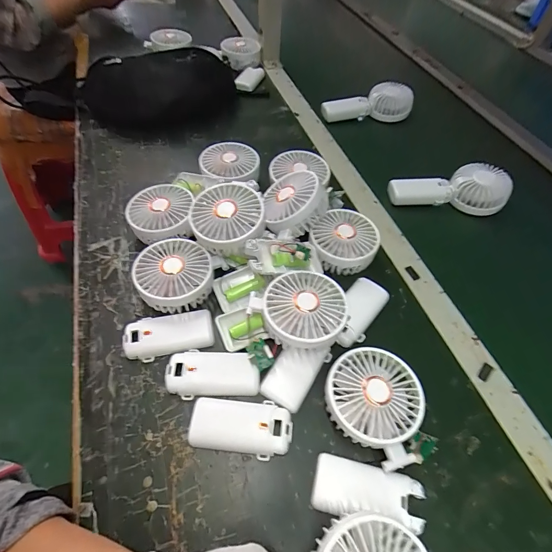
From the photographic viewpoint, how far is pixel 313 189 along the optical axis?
414mm

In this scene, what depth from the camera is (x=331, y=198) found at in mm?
489

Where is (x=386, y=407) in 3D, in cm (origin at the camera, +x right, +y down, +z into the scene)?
(10.0, 11.9, 30.8)

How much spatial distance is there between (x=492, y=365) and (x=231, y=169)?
424 millimetres

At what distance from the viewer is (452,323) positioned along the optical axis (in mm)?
411

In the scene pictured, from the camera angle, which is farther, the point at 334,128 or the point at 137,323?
the point at 334,128

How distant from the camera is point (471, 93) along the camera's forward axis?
79.4cm

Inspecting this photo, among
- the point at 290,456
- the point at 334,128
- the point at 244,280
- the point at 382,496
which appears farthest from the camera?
the point at 334,128

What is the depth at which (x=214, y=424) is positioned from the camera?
32.3cm

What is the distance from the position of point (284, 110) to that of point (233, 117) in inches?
4.36

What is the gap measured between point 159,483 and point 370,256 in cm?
32.5

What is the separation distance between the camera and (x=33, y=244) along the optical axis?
4.353 feet

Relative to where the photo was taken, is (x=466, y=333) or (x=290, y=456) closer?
(x=290, y=456)

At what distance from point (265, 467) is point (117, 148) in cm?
55.6

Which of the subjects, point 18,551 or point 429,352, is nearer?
point 18,551

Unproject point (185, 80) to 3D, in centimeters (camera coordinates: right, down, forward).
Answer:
(-17.0, -36.6, 63.8)

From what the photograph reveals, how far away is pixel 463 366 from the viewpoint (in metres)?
0.38

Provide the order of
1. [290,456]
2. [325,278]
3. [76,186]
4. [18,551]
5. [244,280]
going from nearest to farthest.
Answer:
[18,551] < [290,456] < [325,278] < [244,280] < [76,186]

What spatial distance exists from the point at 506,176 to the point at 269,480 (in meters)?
0.55

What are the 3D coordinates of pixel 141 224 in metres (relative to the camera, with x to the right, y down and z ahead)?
(-0.167, -0.064, 0.424)

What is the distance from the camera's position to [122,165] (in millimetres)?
563

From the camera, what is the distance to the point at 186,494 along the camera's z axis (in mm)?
295

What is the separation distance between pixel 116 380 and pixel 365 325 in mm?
276
